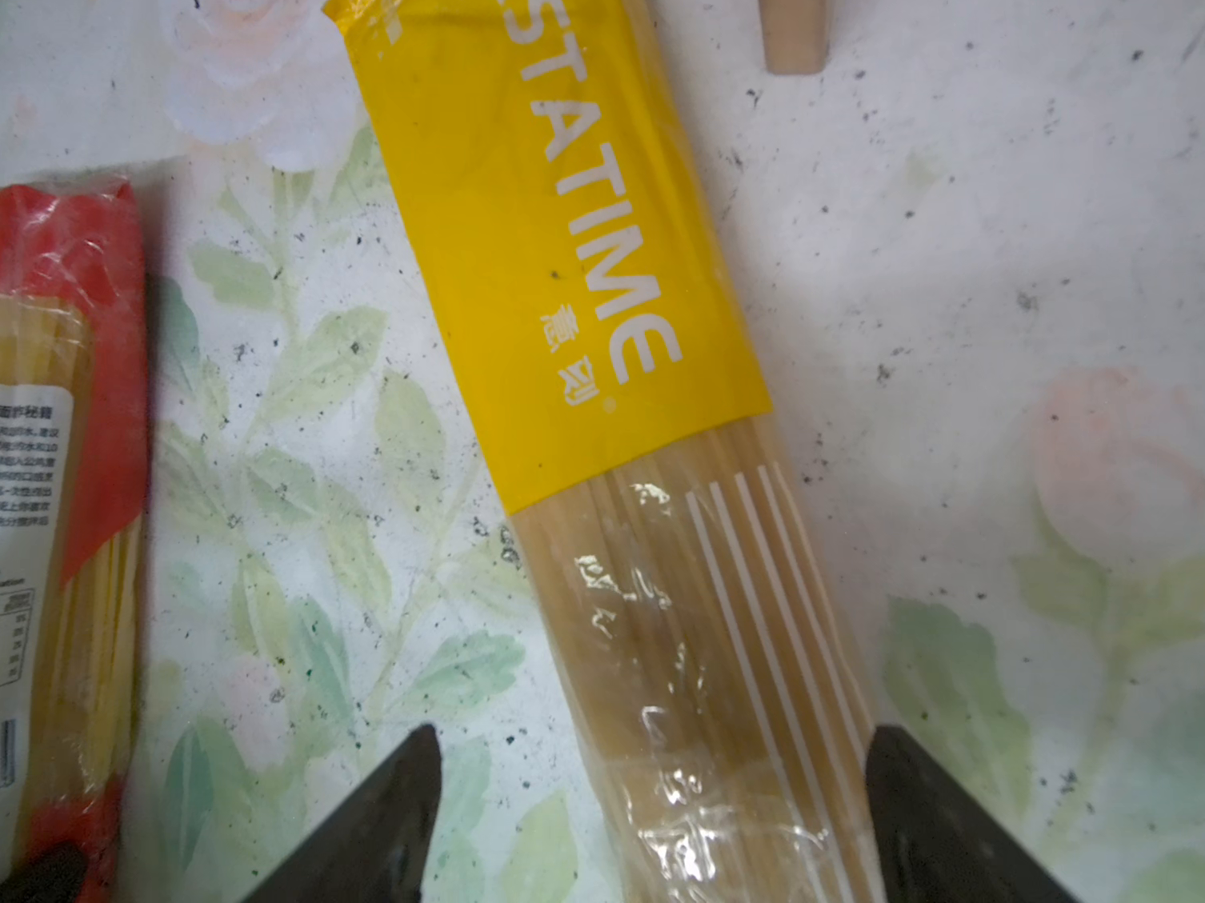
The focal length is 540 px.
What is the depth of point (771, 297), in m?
0.144
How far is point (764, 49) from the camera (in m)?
0.136
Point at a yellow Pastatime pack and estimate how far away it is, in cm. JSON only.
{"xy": [502, 41], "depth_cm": 13.3}
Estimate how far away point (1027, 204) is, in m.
0.127
